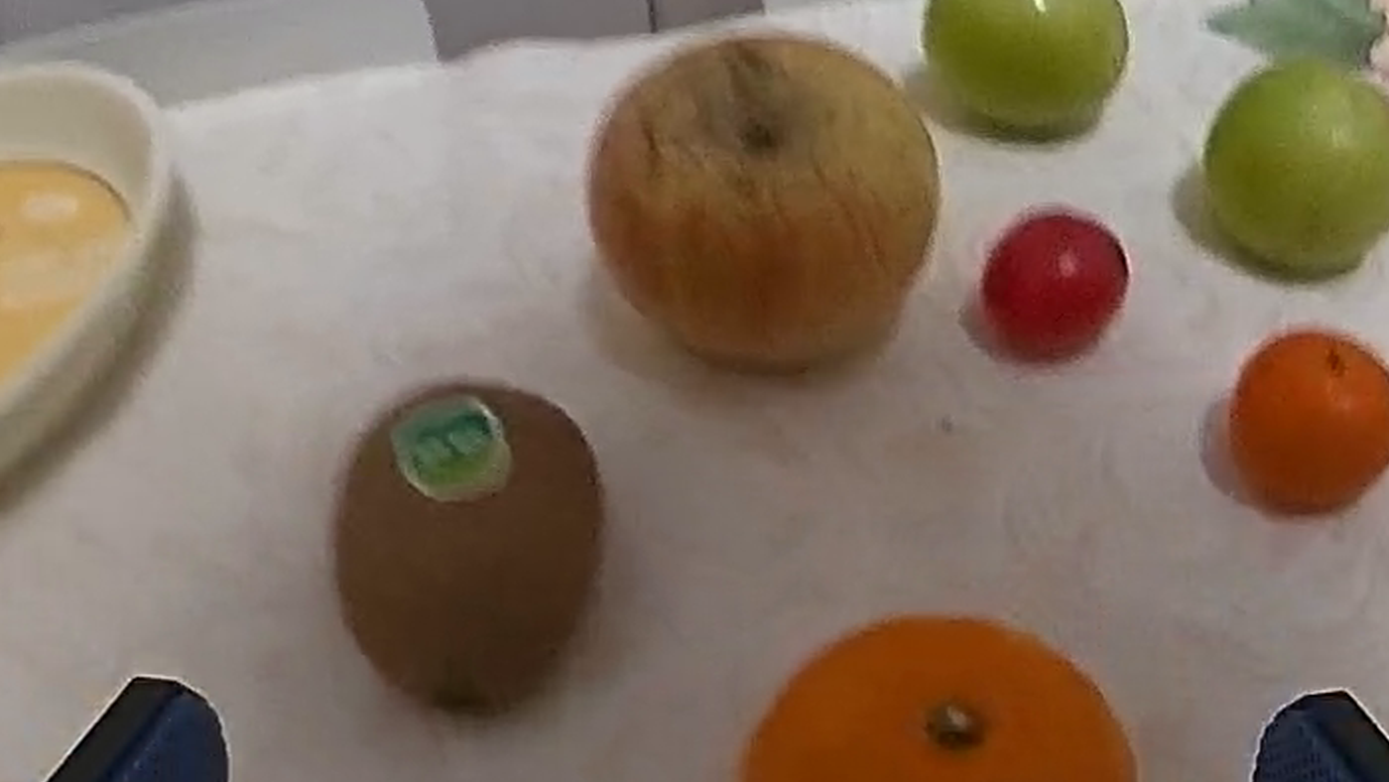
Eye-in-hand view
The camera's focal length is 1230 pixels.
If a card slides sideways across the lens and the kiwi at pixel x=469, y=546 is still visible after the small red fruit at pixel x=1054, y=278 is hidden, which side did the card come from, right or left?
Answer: Right
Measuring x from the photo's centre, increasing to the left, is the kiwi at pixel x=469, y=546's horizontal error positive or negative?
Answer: Positive
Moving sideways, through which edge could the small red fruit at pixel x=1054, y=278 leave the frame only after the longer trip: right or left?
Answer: Left
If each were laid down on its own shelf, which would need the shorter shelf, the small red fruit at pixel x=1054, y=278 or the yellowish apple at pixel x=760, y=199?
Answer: The small red fruit
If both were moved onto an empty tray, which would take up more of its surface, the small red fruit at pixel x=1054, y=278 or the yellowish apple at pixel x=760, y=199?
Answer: The yellowish apple
